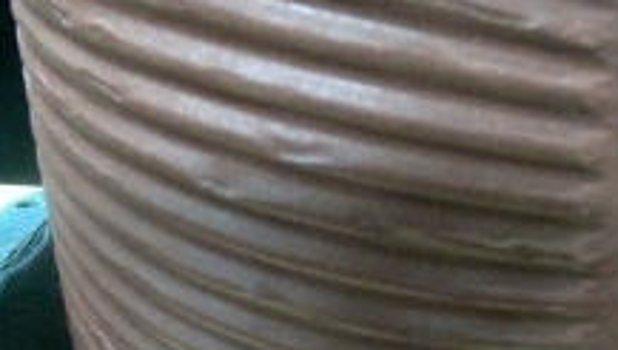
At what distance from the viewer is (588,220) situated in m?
0.051

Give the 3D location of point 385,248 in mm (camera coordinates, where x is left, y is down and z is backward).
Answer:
(-6, 6, -50)

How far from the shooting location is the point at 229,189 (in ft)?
0.164

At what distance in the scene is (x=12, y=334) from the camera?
0.072 metres

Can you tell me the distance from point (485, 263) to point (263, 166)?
0.020 meters

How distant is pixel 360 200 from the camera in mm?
49

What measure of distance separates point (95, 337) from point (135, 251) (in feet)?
0.051

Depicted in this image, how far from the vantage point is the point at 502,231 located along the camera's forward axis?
50 mm

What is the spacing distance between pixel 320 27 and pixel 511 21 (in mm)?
14

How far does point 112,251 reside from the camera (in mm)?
58

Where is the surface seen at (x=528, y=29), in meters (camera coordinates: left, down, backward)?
(-0.016, -0.011, -0.045)

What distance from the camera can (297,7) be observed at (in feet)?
0.148

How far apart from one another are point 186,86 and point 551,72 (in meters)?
0.028

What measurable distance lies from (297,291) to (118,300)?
0.019 metres

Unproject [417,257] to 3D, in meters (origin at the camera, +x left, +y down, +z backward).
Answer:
(-0.009, 0.007, -0.050)

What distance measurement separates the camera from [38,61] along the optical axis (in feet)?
0.189

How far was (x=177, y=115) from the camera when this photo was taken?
0.050m
